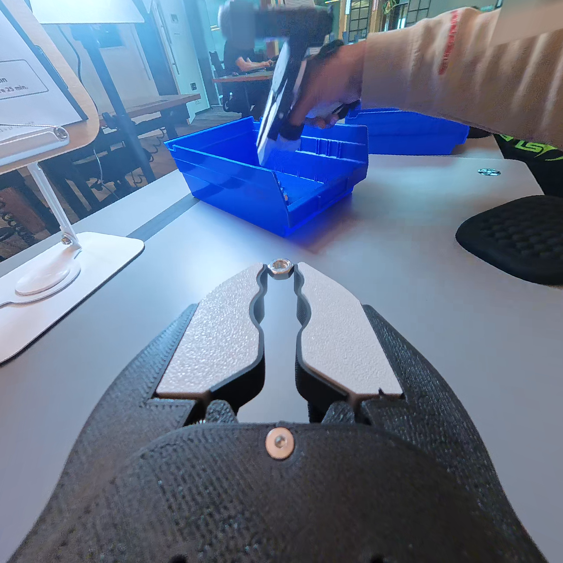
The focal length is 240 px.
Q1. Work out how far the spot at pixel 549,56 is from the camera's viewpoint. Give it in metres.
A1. About 0.229 metres.

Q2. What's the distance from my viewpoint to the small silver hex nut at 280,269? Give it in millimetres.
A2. The small silver hex nut at 280,269 sits about 134 millimetres away.

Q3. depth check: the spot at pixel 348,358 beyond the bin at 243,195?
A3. no

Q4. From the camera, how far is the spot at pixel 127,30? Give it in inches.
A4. That's 136.9 inches.

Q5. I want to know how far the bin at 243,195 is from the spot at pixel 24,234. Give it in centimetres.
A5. About 202.1 centimetres, straight-line.

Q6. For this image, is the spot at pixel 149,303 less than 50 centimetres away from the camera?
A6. yes

